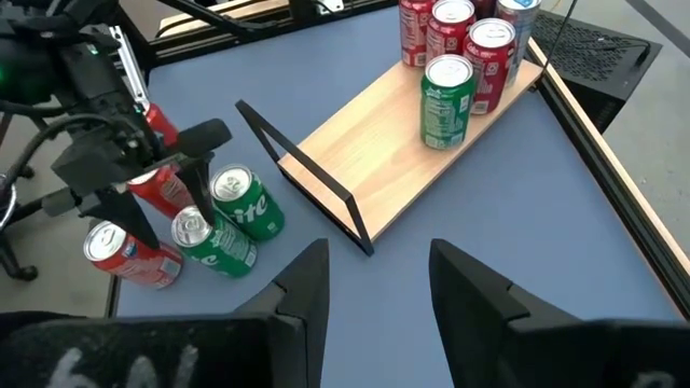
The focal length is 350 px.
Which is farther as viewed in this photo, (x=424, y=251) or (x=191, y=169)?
(x=424, y=251)

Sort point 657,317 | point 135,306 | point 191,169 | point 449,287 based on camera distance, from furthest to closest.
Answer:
point 135,306 → point 657,317 → point 191,169 → point 449,287

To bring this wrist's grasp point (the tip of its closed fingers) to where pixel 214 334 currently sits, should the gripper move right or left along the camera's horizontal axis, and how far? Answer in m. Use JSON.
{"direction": "left", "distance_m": 0.025}

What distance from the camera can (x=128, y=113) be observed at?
319mm

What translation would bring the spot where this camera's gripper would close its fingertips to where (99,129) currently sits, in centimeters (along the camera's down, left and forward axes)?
(-7.4, 22.0, 18.0)

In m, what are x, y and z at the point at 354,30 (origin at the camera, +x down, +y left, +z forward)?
(-0.350, -0.010, 0.736)

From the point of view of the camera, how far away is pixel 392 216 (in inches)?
18.36

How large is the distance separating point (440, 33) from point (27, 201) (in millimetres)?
2252

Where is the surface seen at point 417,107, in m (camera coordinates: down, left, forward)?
(-0.139, -0.107, 0.549)

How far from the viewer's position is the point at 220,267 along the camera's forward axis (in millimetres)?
455

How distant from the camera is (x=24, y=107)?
0.268 m

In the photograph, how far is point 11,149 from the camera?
2.001m

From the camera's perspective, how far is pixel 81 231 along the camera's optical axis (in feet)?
5.431

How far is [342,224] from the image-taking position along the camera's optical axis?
492mm

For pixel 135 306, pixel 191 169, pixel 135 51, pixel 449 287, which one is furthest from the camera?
pixel 135 51

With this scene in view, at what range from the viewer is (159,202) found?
1.621ft

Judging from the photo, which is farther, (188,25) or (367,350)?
(188,25)

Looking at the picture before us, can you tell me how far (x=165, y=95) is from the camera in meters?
0.723

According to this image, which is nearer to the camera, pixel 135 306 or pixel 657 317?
pixel 657 317

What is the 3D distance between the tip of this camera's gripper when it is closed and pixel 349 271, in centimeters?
38.4

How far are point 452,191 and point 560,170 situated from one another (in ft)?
0.528

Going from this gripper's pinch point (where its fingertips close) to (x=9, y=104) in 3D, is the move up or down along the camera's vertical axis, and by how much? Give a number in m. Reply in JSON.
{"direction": "up", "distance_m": 0.087}

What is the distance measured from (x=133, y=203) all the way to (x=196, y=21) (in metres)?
0.619

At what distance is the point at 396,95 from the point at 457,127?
0.148 metres

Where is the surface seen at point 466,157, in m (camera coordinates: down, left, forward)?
(-0.059, -0.182, 0.545)

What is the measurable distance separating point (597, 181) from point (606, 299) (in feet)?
0.557

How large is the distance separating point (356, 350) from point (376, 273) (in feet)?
0.334
